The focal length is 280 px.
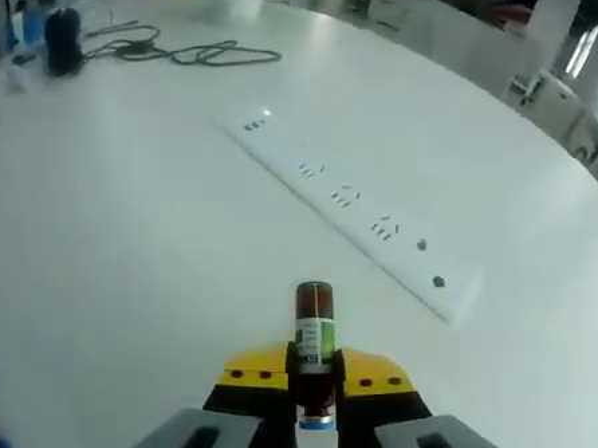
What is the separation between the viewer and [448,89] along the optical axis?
46.1cm

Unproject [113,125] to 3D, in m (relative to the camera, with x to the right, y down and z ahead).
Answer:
(-0.224, -0.112, 0.270)

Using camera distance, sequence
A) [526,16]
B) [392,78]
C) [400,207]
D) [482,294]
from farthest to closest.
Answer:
[526,16] → [392,78] → [400,207] → [482,294]

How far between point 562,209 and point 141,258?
0.50 m

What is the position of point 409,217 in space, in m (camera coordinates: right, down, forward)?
(0.095, -0.005, 0.231)

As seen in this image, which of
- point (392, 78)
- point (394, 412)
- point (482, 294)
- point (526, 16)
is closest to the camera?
point (394, 412)

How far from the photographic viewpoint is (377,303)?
180 mm

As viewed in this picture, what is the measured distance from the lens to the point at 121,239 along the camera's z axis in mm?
186

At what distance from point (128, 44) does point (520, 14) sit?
14.552 ft

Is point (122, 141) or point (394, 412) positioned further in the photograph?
point (122, 141)

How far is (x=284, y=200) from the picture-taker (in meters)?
0.23

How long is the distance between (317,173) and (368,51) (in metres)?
0.45

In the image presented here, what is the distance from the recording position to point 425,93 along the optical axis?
1.375 feet

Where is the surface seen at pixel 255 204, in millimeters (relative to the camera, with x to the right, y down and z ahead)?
(-34, -15, 221)

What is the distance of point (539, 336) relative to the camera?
164mm

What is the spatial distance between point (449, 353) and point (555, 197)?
33.4 cm

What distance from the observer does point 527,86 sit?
1.49 m

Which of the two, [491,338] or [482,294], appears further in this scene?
[482,294]

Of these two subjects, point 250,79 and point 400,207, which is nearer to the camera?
point 400,207

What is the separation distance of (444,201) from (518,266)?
10.0 cm

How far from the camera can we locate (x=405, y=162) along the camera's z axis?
0.28 m

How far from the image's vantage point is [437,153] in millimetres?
301

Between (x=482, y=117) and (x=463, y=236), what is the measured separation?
0.33 metres
